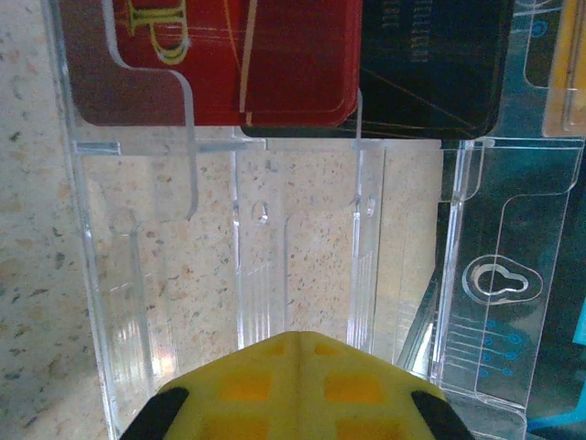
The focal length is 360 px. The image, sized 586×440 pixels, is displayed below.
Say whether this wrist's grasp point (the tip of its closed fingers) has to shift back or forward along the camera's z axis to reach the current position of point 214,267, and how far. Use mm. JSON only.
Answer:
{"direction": "forward", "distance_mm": 26}

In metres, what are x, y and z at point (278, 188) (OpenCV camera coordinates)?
(-0.006, -0.013, 0.146)

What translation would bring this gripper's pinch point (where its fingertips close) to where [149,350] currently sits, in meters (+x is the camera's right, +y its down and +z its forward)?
(-0.042, 0.003, 0.007)

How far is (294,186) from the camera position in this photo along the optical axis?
0.157m

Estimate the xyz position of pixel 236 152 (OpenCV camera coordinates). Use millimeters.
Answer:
(-19, -23, 121)

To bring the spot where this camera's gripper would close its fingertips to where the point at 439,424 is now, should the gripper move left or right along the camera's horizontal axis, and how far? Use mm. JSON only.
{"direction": "right", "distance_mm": 21}

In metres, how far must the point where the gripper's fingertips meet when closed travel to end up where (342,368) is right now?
0.024

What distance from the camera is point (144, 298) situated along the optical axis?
96 millimetres

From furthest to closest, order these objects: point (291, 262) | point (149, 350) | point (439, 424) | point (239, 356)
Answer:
1. point (291, 262)
2. point (149, 350)
3. point (239, 356)
4. point (439, 424)

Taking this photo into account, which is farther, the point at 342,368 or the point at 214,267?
the point at 214,267

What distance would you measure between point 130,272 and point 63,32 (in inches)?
2.17

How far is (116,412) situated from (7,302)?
0.143 feet

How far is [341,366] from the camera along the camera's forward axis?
0.071 metres

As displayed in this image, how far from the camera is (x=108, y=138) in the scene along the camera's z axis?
0.082 metres

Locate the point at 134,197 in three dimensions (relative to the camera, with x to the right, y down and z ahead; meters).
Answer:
(-0.040, -0.006, 0.090)

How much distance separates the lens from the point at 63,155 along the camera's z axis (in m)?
0.074

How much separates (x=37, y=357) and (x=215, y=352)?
6.0 centimetres

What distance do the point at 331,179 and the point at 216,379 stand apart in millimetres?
136

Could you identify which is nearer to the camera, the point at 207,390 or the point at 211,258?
the point at 207,390

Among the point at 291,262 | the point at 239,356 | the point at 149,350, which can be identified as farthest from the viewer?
the point at 291,262

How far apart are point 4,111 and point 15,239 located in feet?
0.079

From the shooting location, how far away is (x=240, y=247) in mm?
130

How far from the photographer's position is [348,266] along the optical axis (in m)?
0.228

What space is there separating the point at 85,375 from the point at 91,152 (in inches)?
2.08

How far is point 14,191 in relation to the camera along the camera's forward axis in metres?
0.067

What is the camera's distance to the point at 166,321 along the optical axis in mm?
104

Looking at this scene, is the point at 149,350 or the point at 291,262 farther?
the point at 291,262
